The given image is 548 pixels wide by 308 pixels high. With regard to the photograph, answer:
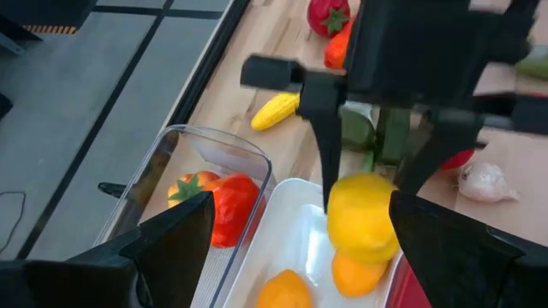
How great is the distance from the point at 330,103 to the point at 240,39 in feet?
1.31

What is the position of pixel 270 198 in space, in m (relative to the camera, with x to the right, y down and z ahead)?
(-0.007, 0.043, 0.288)

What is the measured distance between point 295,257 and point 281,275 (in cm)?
4.1

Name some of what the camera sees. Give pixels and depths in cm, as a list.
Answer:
- white basket (295, 235): 34.5 cm

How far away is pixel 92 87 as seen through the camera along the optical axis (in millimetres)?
1844

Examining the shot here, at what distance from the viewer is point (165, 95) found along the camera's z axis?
1.65m

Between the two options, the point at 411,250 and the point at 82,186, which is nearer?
the point at 411,250

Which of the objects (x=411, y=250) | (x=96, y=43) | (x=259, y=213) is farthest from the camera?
(x=96, y=43)

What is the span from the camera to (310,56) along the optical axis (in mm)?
454

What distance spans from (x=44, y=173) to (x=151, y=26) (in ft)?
3.87

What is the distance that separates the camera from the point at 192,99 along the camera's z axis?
0.47 m

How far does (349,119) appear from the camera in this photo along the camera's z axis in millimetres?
350

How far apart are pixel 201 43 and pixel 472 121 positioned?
5.997 ft

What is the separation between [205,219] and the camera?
0.10 meters

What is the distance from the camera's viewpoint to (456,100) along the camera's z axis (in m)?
0.12

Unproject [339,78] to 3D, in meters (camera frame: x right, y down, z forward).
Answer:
(0.039, -0.049, 0.172)

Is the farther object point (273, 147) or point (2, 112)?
point (2, 112)

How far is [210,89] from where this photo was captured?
479mm
